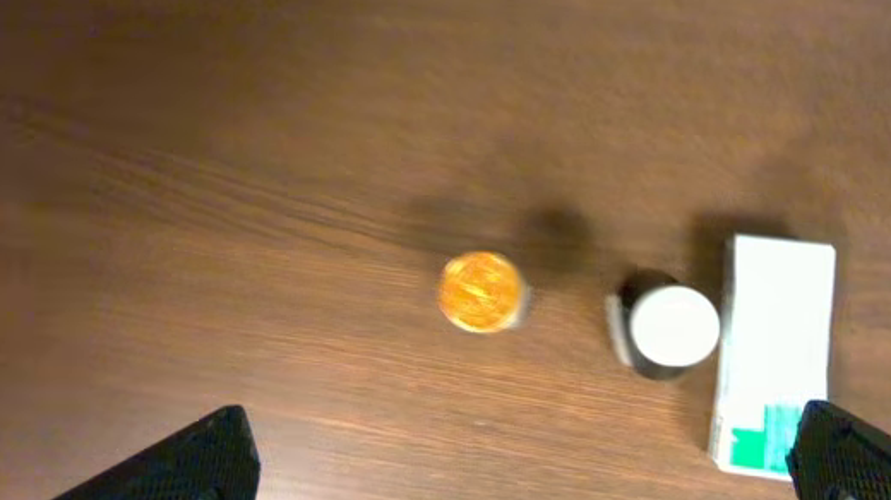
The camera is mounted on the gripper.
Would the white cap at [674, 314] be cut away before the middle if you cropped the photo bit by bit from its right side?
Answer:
Yes.
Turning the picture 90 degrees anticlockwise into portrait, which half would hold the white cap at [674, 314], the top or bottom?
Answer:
Top.
